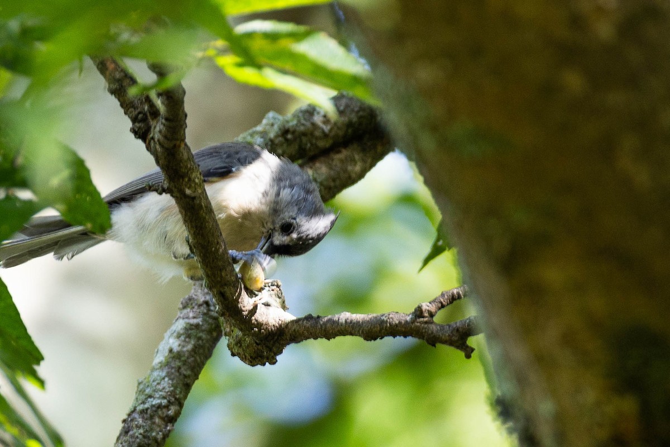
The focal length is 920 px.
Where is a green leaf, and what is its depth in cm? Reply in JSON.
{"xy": [306, 55], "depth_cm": 38.2}
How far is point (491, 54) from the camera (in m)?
0.350
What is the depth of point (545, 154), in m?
0.349
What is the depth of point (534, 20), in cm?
34.7
